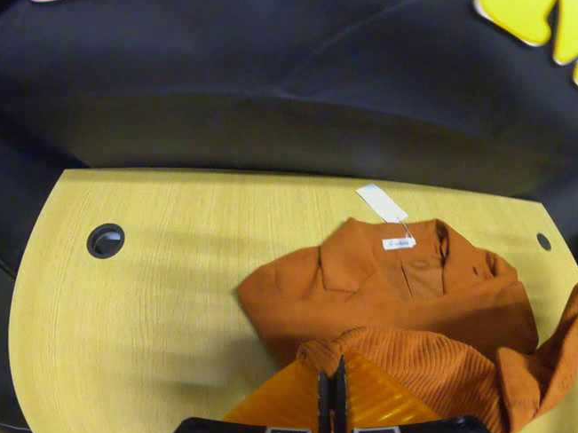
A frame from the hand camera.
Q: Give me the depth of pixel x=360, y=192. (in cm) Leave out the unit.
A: 37.5
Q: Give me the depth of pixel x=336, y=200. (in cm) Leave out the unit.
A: 36.1
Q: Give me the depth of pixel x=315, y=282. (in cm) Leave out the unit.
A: 27.0
